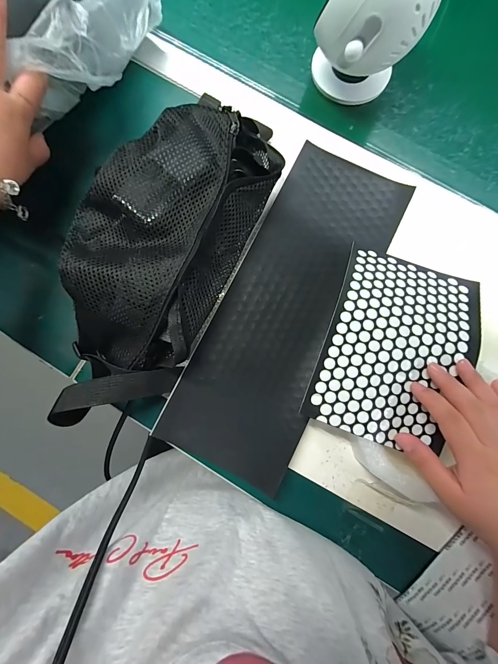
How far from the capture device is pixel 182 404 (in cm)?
28.5

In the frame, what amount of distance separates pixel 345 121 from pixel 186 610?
18.93 inches

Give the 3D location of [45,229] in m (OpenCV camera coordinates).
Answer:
(-0.229, -0.115, 0.321)

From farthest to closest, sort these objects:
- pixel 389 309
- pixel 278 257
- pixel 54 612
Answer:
pixel 278 257 → pixel 389 309 → pixel 54 612

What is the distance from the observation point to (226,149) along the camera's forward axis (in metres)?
0.267

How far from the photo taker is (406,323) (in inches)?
10.47

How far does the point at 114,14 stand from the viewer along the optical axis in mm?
263

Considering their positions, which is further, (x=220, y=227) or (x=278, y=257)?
(x=278, y=257)

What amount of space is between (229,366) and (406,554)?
250mm

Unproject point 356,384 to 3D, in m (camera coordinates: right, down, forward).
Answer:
(0.097, 0.047, 0.259)

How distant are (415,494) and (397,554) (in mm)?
75

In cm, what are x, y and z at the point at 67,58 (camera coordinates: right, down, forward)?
(-16.2, -24.4, 25.5)

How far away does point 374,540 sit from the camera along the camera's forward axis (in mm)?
279

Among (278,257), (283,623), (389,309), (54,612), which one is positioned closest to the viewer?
(54,612)

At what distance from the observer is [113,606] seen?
0.584ft

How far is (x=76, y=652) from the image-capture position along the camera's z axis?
0.154 m

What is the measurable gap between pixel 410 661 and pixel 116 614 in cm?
21.6

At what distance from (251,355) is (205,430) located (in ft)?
0.288

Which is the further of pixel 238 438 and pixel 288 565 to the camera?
pixel 238 438

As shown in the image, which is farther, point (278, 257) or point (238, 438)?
point (278, 257)

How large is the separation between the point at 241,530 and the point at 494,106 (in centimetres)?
54.5

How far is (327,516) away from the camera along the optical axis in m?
0.282

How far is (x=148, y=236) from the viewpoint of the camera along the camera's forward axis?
0.272m
